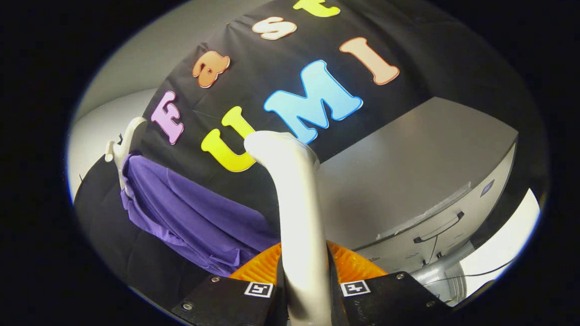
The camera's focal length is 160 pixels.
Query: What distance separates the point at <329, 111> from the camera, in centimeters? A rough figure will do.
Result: I'd estimate 66cm.
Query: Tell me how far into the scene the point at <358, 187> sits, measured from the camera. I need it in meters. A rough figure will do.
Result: Roughly 0.31m.
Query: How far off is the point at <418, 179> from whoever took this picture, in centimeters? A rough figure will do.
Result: It's 21cm away.
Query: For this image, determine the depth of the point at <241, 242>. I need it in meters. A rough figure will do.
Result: Maybe 0.32m.
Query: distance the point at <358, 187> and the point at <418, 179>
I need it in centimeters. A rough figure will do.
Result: Roughly 12cm.
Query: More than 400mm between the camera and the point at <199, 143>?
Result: yes
